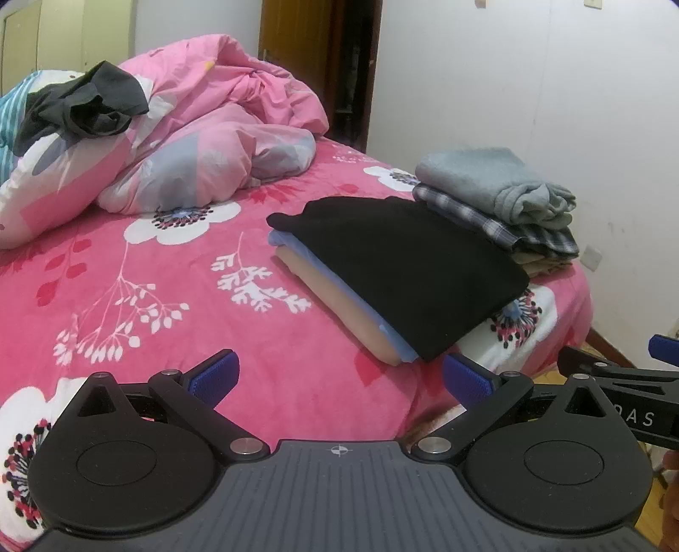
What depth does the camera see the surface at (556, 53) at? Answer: 31.3 inches
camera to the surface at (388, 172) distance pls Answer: 33.0 inches
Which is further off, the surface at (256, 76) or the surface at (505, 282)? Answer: the surface at (256, 76)
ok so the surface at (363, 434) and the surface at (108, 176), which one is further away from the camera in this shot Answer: the surface at (108, 176)
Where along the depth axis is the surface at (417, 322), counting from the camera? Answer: 10.5 inches
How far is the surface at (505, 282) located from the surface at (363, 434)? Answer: 9.1 inches
